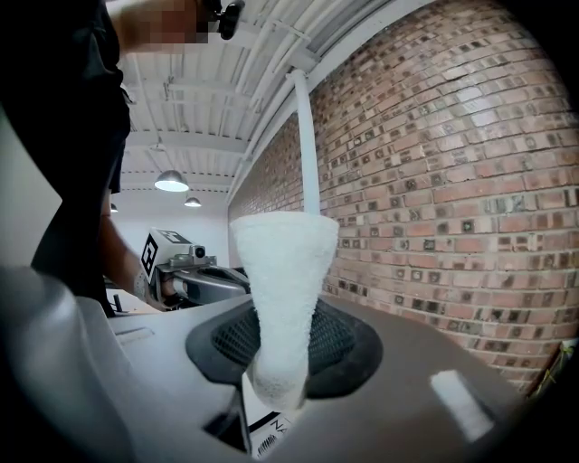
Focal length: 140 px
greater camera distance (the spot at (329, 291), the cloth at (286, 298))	the spot at (329, 291)
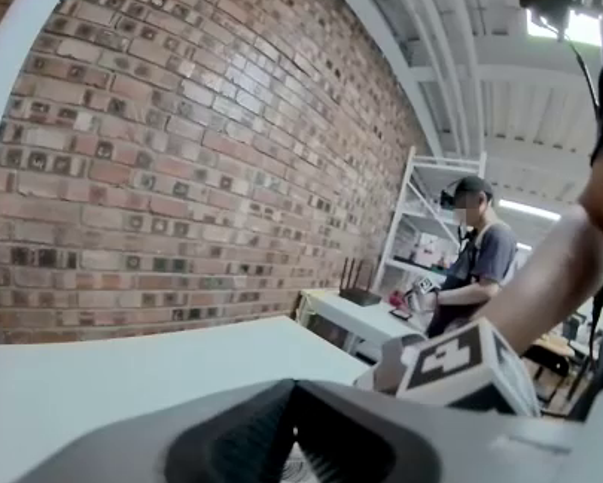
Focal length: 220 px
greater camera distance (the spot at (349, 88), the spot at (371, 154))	the spot at (371, 154)
